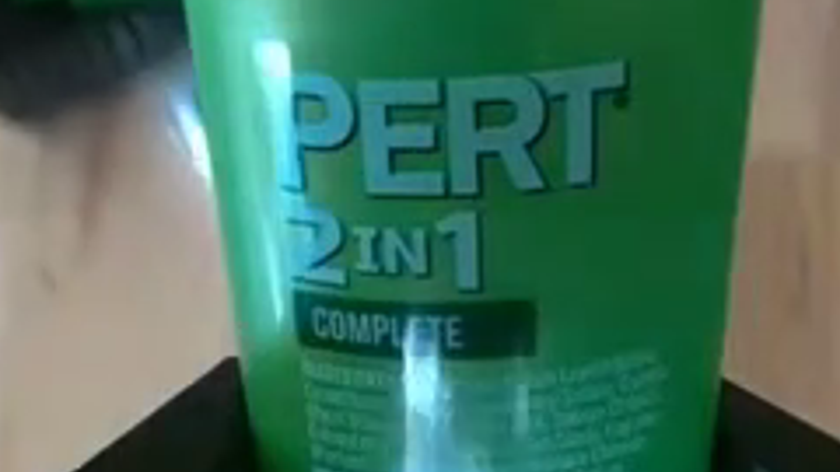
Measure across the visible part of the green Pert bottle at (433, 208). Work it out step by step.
True size ≈ 3.6 cm
Endpoints: (222, 208), (733, 208)
Apparent size = 733 - 222 = 511 px
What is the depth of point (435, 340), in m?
0.078
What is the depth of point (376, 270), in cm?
7.7
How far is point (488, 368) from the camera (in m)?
0.079
